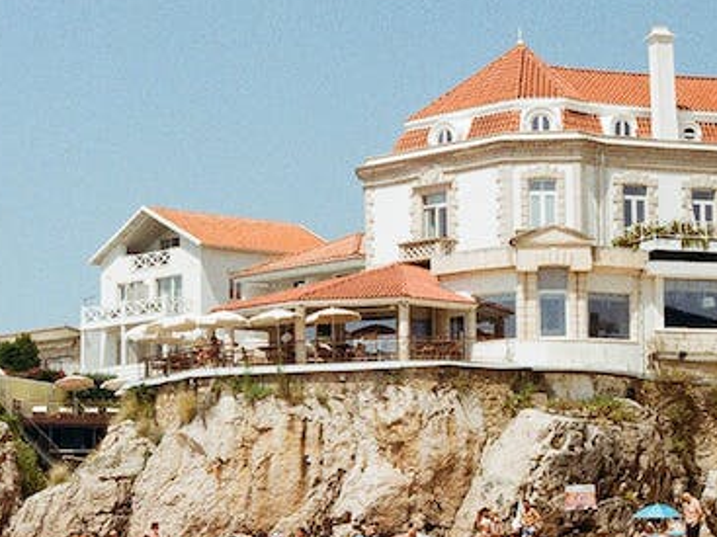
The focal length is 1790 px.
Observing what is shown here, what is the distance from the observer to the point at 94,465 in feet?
138

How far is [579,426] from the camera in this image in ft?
125

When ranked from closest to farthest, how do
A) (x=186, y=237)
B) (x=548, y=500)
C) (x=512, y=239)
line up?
(x=548, y=500) → (x=512, y=239) → (x=186, y=237)

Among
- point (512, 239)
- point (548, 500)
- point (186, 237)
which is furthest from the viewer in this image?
point (186, 237)

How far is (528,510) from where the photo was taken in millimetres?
36367

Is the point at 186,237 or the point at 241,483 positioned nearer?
the point at 241,483

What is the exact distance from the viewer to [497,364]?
134 ft

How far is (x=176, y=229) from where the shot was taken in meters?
58.2

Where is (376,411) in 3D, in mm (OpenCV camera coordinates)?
(389, 3146, 39424)

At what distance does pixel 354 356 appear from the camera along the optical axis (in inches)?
1606

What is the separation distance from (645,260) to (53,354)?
2951 cm

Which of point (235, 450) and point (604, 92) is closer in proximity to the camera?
point (235, 450)

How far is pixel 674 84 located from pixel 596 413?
43.9 feet

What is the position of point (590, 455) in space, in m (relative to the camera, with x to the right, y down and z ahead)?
(4.89, 3.95, 37.79)

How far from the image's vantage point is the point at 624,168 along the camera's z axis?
46654 millimetres

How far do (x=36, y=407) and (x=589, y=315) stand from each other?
56.9ft

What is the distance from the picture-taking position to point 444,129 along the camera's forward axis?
160 ft

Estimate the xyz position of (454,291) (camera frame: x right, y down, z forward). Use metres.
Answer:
(2.36, 0.59, 44.40)

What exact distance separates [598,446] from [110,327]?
2404 centimetres

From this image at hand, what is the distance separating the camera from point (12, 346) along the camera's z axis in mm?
61376

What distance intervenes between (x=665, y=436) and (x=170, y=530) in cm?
1119

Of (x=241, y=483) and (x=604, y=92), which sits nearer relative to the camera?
(x=241, y=483)

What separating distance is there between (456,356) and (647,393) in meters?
4.43
